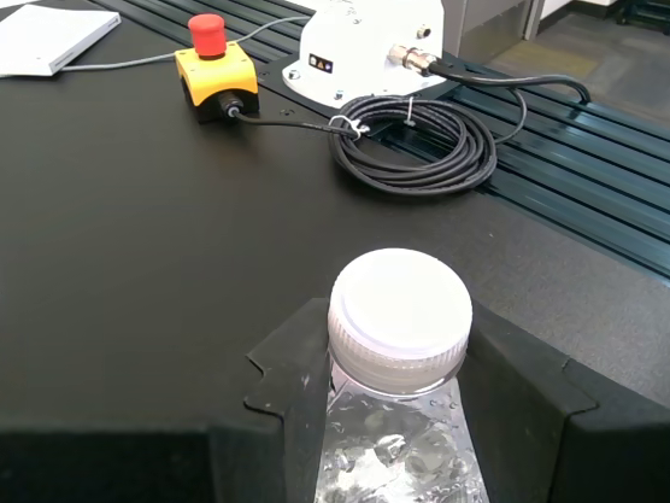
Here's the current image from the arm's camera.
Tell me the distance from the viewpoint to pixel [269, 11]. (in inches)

about 33.1 in

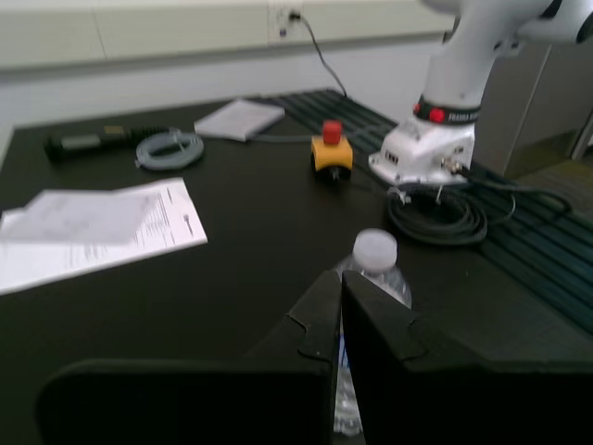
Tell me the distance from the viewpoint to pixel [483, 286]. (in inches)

about 19.8 in

